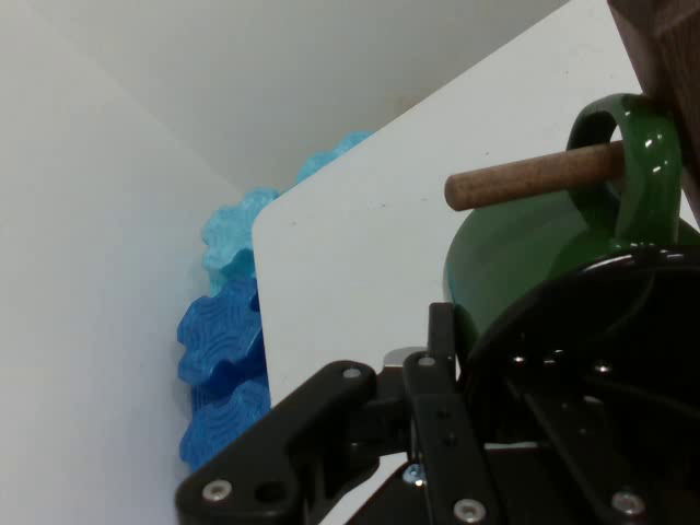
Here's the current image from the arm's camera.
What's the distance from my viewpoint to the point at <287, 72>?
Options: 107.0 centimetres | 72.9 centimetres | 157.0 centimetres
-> 107.0 centimetres
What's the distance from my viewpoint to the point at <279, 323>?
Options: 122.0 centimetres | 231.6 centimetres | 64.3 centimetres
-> 64.3 centimetres
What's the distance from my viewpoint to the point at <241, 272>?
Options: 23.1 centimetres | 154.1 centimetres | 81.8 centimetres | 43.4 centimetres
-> 81.8 centimetres
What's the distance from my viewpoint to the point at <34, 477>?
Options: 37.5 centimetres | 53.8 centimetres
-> 53.8 centimetres
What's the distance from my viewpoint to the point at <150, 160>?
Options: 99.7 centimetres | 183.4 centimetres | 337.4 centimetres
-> 99.7 centimetres
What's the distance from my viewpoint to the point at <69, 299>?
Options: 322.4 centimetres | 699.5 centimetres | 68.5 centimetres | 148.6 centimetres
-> 68.5 centimetres
